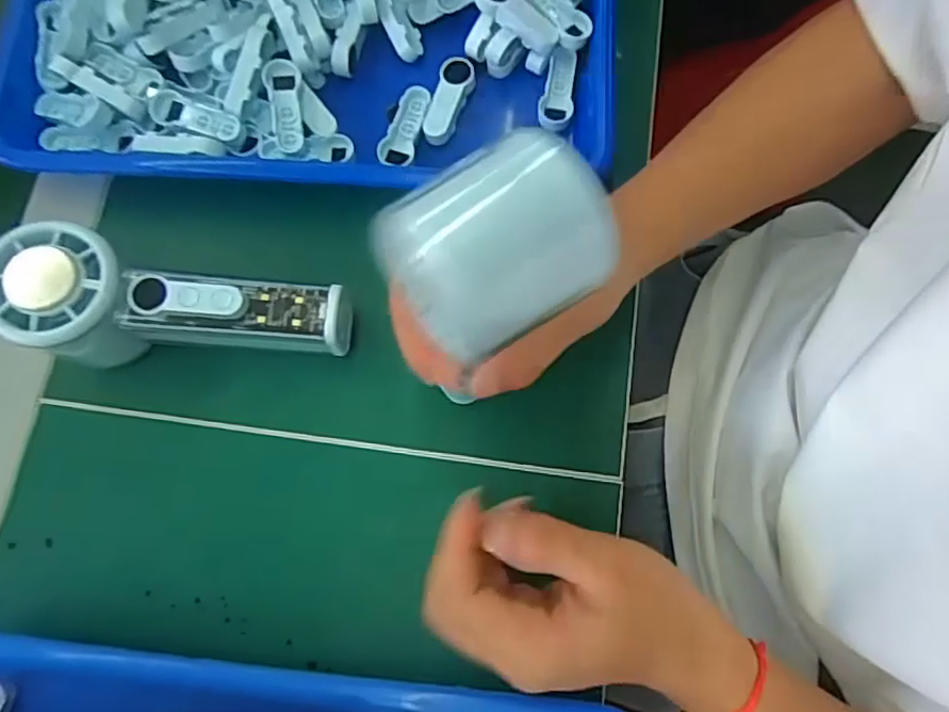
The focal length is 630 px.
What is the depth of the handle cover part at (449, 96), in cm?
34.7
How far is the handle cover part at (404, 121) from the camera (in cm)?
34.7
